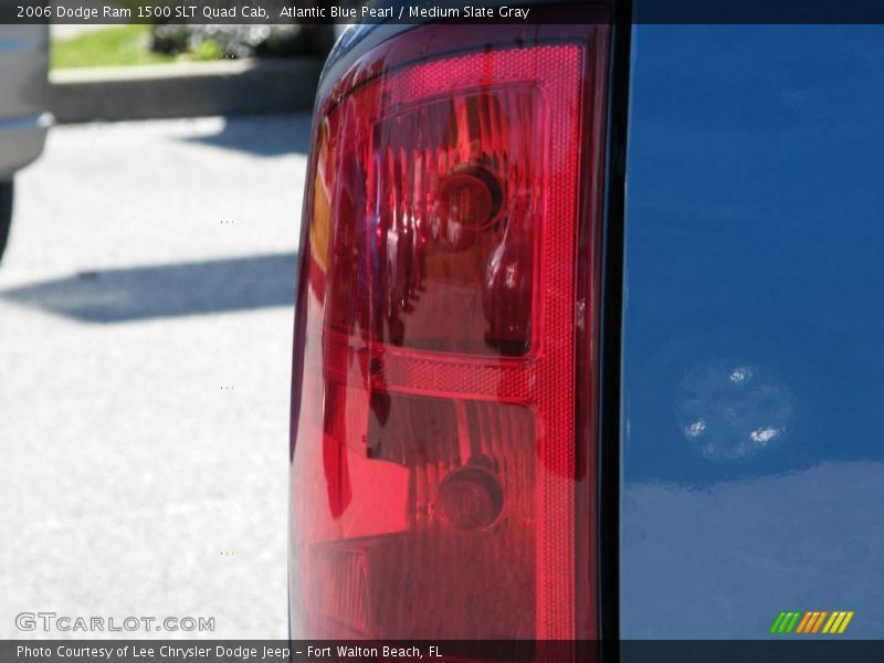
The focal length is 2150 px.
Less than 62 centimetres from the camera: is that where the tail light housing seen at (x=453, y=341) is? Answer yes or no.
no
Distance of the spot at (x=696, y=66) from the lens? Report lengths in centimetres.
Around 119.1 centimetres.
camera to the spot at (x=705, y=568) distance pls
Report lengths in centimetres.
Estimated at 120.0 centimetres.
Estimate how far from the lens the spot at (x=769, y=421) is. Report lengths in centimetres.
About 119.2 centimetres from the camera.
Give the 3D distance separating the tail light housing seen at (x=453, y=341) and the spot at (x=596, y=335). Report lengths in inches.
I'd say 3.3 inches.
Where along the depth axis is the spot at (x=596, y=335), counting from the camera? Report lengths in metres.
1.203 metres, roughly.
